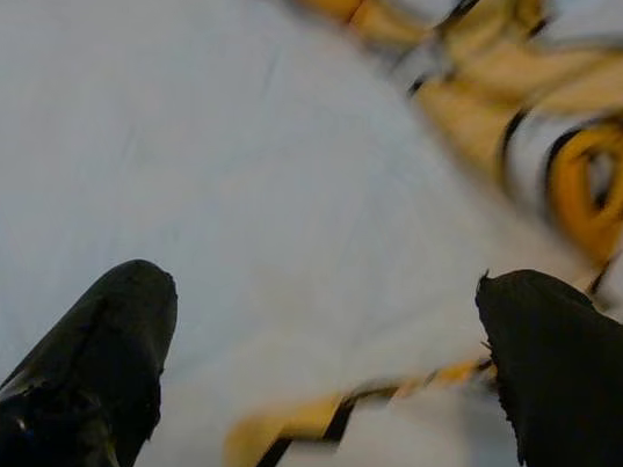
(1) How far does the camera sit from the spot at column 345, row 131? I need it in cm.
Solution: The camera is 26.2 cm from the spot at column 345, row 131.
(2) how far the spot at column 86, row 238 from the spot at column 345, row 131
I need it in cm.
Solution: Around 14.4 cm.
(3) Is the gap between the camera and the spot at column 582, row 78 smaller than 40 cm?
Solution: Yep.
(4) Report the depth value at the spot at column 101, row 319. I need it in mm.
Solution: The spot at column 101, row 319 sits about 73 mm away.
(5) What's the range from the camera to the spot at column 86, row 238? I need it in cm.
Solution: I'd estimate 21.3 cm.
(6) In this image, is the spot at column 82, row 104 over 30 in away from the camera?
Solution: Nope.
